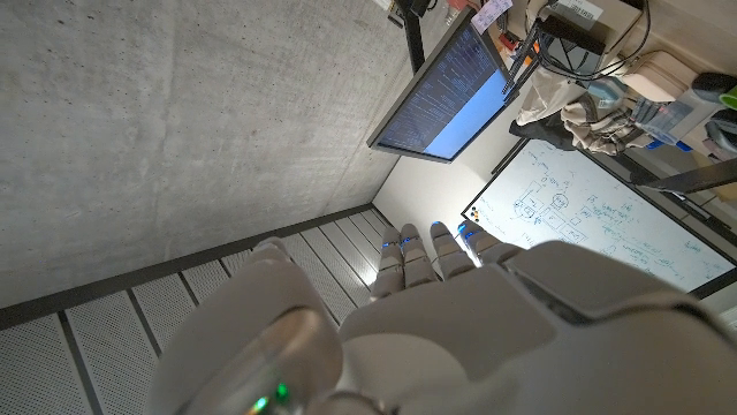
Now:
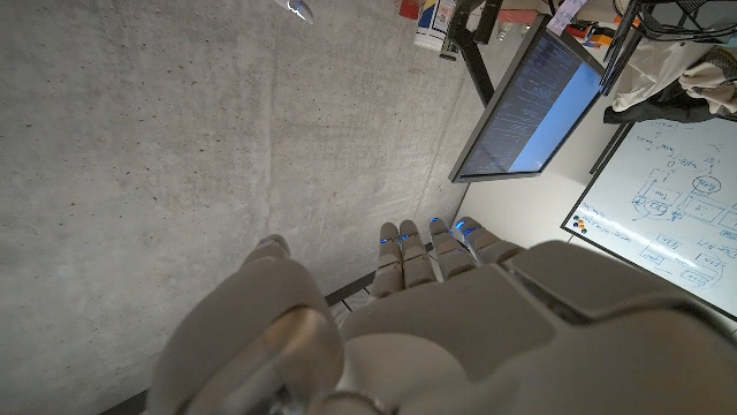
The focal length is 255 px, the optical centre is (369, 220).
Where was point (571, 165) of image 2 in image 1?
[478, 162]
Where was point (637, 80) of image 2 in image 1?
[535, 101]
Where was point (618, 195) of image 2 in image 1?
[506, 196]
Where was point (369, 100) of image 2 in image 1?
[306, 38]
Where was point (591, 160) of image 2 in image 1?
[493, 162]
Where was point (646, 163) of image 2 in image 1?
[529, 174]
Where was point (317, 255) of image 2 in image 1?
[226, 196]
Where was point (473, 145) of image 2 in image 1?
[393, 116]
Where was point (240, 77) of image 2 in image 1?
out of view
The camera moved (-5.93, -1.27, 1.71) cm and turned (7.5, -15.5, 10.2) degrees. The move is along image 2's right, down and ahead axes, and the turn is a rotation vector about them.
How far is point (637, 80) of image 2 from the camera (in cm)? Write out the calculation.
Match in image 1: (535, 101)
Lens distortion: small, but non-square pixels can throw off triangulation
Depth: about 91.2 cm
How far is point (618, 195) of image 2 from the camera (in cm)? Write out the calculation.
Match in image 1: (506, 196)
Lens distortion: small
Corrected for the turn = (506, 196) rotated by (-7.5, 15.5, -10.2) degrees = (605, 192)
Parallax in x = 605 - 618 = -13 px
Pixels from centre = 605 - 369 = 236 px
Depth = (focal length * move right - pixels from centre * move ahead) / parallax = (255 * (-5.93) - 236 * 1.71) / (-13) = (-1512.15 - 403.56) / (-13) = -1915.71 / (-13) = 147.4 cm
